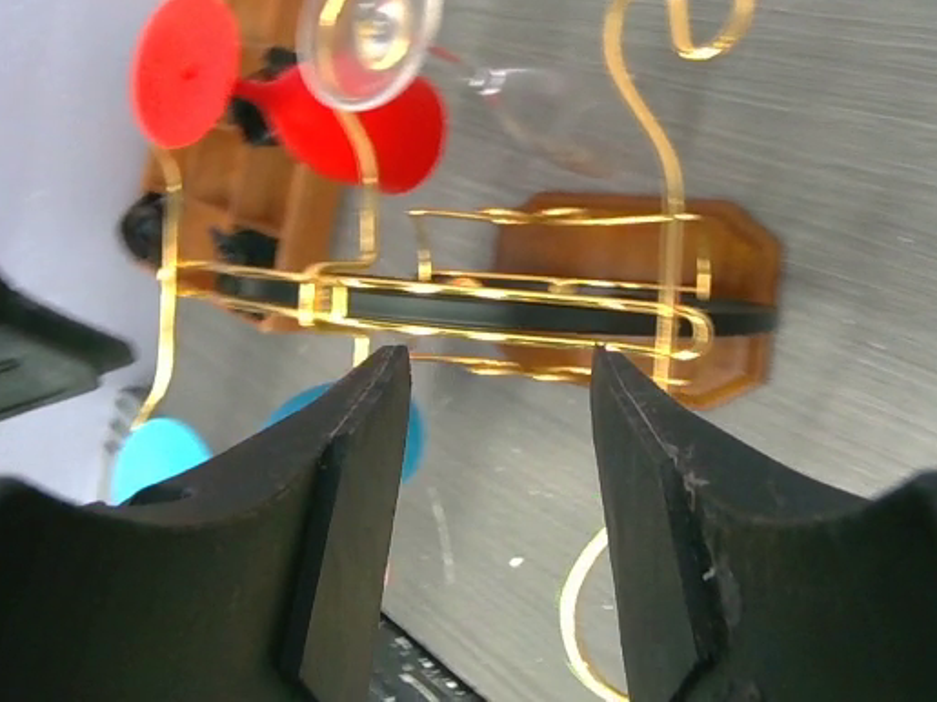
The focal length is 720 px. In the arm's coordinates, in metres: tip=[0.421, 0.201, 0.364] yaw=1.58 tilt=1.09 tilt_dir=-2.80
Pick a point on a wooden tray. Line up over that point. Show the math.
Wooden tray: at (743, 248)
Spot straight below the gripper: (661, 358)
Error right in the picture ~ -0.030 m (as if seen from straight overhead; perspective puts the point's pixel right of the landing spot)
Error up in the picture ~ 0.070 m
Picture right, in the arm's axes = (cos(yaw), sin(yaw)) = (cos(1.58), sin(1.58)) = (-0.009, 1.000)
Picture up, in the arm's axes = (-sin(yaw), cos(yaw)) = (-1.000, -0.009)
Move = error right * picture right + error up * picture up = -0.030 * (-0.009, 1.000) + 0.070 * (-1.000, -0.009) = (-0.070, -0.031) m
Goal = tip + move = (0.421, 0.201) + (-0.070, -0.031) = (0.351, 0.170) m
Length of the move = sqrt((-0.070)**2 + (-0.031)**2) = 0.077 m
Already lined up (within 0.02 m)? 0.077 >= 0.02, so no
